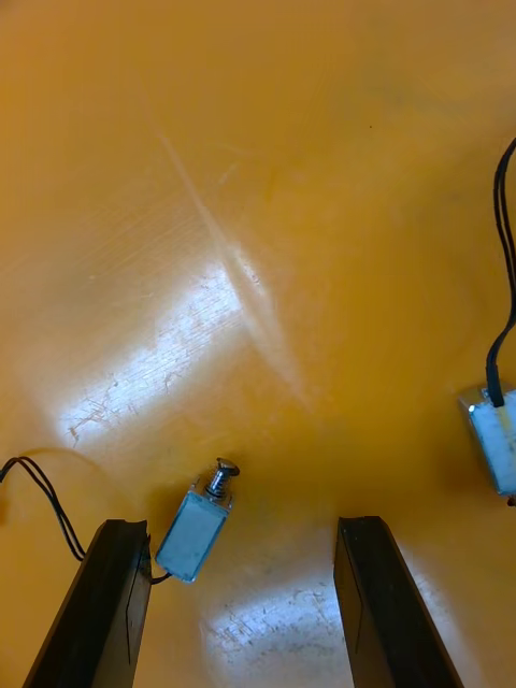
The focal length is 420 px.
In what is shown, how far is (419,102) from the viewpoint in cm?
8.8

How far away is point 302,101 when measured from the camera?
9.2cm

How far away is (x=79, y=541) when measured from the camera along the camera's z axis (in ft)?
0.379

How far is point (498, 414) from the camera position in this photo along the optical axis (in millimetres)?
84

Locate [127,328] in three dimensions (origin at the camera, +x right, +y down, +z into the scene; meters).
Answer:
(-0.030, -0.001, 0.105)

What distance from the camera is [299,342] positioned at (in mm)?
99

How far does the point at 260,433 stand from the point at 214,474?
0.015m

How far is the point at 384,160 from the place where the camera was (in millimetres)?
91

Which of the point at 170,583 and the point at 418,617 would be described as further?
the point at 170,583

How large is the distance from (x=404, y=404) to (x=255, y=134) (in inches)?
2.76

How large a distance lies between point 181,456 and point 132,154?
0.246 ft

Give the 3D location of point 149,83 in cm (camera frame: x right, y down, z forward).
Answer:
(-2.3, -5.8, 9.7)

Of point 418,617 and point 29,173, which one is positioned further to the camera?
point 29,173

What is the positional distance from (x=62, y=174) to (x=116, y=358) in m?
0.047

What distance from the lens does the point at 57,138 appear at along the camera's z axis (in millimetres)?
102

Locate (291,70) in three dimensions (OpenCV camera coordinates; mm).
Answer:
(10, -58, 92)

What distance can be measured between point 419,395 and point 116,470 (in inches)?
3.09

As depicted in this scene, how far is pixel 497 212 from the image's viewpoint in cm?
8.9

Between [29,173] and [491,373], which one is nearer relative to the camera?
[491,373]

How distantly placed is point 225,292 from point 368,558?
0.214 feet

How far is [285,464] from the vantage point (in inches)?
4.09
